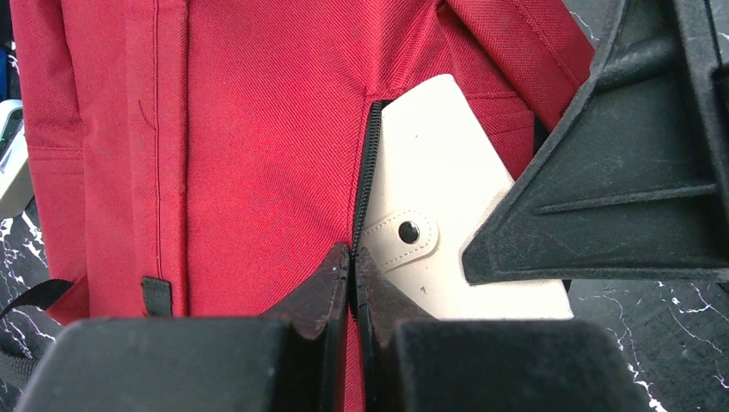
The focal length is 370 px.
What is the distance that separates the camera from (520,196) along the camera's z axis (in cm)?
13.1

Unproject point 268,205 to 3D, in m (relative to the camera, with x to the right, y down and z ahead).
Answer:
(-0.044, -0.002, 0.184)

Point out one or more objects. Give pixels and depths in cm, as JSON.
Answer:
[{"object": "coarse-woven red student bag", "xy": [258, 130], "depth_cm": 18.2}]

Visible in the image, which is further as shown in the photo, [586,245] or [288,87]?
[288,87]

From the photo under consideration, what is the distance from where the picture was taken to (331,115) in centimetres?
16.7

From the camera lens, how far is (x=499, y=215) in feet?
0.443

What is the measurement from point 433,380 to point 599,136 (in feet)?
0.375

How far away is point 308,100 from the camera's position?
17.0 cm

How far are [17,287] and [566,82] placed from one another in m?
0.494

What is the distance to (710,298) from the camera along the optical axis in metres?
0.225

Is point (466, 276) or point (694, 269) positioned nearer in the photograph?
point (694, 269)

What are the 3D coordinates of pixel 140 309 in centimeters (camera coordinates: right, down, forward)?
(-13.0, 6.0, 22.0)

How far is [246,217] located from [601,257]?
0.154 metres

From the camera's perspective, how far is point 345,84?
0.165 meters

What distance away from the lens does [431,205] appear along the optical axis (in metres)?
0.155

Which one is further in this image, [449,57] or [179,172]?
[179,172]

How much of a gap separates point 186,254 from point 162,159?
5.4 centimetres

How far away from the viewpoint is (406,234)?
163mm
